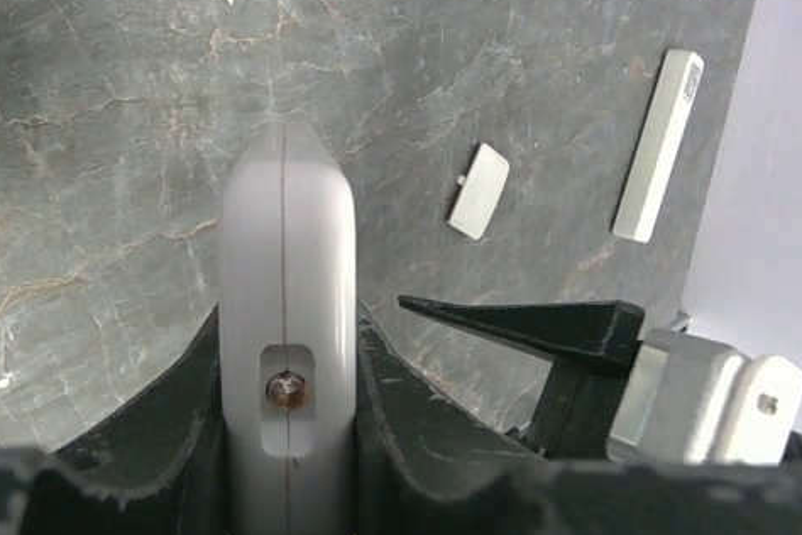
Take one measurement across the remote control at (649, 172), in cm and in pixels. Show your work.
True size ≈ 15.0 cm
Endpoints: (629, 240), (687, 50)
Apparent size = √((687 - 629)² + (240 - 50)²) = 199 px
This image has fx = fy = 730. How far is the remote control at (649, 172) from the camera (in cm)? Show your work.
Distance from the camera = focal length · true size / apparent size = 730 · 15.0 / 199 = 55.0 cm
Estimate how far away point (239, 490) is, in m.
0.091
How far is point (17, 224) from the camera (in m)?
0.227
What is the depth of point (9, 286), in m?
0.230
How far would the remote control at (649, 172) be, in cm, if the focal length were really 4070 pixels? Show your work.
Distance from the camera = focal length · true size / apparent size = 4070 · 15.0 / 199 = 306.8 cm
